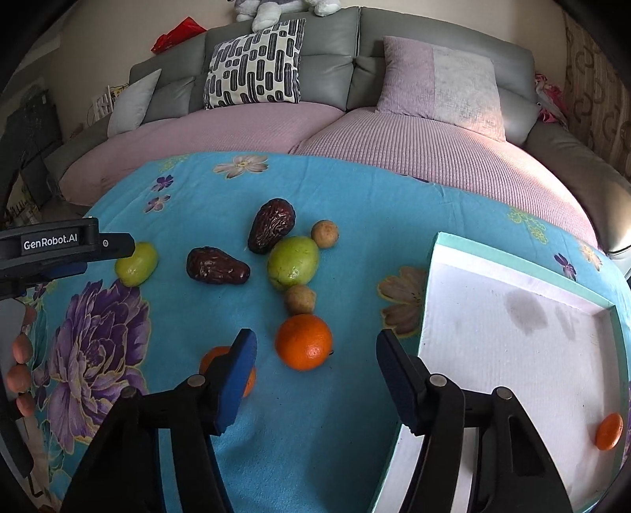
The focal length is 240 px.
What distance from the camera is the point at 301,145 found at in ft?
1.50

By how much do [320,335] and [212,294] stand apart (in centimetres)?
10.4

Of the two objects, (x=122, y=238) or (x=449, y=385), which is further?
(x=122, y=238)

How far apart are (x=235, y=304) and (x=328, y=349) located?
84mm

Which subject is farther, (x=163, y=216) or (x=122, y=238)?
(x=163, y=216)

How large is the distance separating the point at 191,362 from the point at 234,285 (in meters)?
0.07

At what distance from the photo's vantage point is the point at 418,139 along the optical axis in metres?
0.40

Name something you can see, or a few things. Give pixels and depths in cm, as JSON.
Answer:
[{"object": "tray", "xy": [511, 260], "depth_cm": 16.5}]

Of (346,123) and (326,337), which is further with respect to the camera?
(346,123)

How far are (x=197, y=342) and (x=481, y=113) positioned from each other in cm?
80.8

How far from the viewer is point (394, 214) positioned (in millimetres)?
249

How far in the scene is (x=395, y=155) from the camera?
36.3 cm

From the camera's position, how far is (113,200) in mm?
301

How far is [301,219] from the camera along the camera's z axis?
246 millimetres

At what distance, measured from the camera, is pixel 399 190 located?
27.8 centimetres

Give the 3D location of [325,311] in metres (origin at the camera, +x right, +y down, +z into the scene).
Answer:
(0.008, 0.029, 0.178)

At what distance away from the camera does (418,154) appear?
36.1 centimetres

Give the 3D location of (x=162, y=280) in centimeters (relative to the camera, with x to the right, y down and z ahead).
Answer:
(-14.5, 0.9, 19.8)
